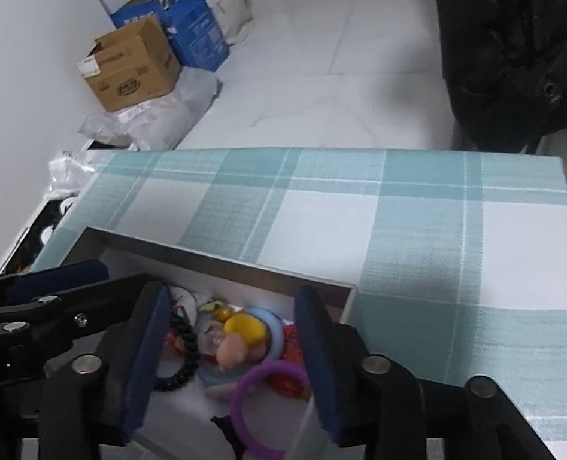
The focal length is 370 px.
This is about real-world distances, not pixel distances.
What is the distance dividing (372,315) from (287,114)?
913mm

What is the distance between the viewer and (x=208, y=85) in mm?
1130

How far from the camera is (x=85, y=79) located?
97.4 centimetres

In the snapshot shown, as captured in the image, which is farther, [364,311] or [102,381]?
[364,311]

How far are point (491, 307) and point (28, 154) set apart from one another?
1.178m

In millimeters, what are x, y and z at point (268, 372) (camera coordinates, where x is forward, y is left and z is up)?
(174, 6, -71)

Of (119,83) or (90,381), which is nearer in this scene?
(90,381)

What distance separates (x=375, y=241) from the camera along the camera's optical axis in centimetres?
22.9

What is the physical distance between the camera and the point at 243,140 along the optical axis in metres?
1.015

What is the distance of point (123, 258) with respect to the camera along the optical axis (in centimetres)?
23.7

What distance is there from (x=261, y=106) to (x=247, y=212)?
35.05 inches

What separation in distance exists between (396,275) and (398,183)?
0.072 metres

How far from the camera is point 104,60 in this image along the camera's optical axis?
933mm

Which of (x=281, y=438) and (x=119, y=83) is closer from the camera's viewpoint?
(x=281, y=438)

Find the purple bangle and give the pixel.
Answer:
[266,404]

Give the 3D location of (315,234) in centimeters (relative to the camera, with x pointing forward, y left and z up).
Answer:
(24.6, -2.1, -0.3)

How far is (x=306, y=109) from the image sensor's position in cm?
102.4

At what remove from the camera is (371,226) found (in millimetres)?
237
